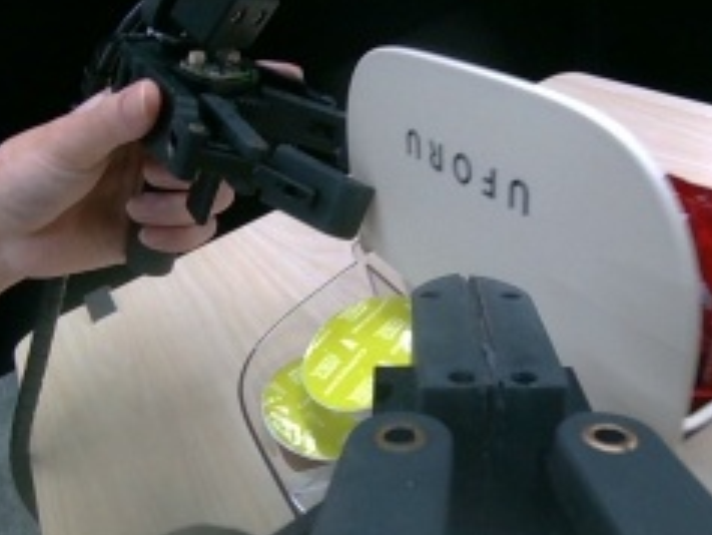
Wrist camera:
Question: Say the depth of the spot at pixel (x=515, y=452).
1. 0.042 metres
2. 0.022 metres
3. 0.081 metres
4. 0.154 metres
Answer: 3

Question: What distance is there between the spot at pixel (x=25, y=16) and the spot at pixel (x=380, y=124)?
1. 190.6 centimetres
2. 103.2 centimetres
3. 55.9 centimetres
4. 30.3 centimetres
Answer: 2

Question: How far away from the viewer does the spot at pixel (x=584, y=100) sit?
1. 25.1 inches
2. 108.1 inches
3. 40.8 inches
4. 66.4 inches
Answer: 1

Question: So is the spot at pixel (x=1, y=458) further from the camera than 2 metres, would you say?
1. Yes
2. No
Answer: 2

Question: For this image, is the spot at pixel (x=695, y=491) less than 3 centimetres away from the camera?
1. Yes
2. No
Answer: 2

